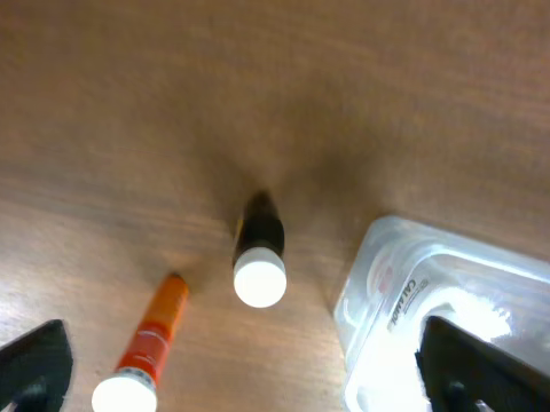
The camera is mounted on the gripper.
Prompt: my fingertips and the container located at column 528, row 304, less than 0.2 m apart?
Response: No.

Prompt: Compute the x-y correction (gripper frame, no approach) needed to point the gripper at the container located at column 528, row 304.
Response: Right by 0.252 m, then down by 0.153 m.

